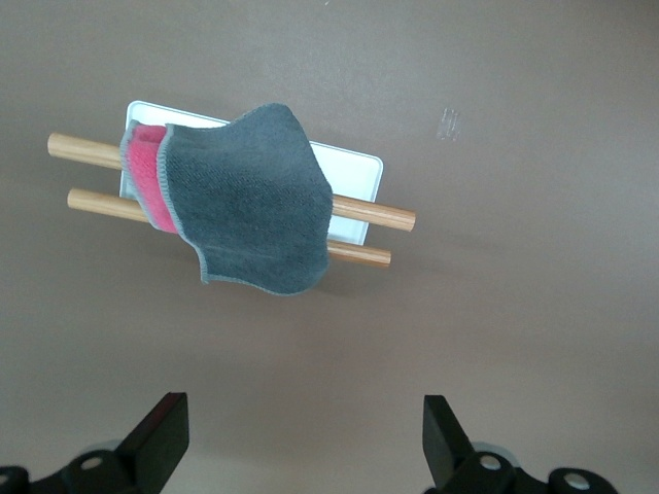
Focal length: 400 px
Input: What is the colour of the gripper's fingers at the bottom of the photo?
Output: The gripper's fingers are black.
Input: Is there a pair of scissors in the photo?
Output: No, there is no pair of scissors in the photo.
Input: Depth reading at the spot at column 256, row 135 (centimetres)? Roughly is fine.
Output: 31 centimeters
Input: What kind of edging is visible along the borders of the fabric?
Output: The fabric has a stitched border along its edges.
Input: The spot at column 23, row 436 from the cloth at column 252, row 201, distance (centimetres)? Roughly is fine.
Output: 42 centimeters
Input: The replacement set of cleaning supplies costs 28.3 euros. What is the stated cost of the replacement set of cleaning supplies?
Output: The stated cost is 28.3 euros.
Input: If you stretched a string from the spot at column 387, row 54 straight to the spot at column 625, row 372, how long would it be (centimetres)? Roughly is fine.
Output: 51 centimeters
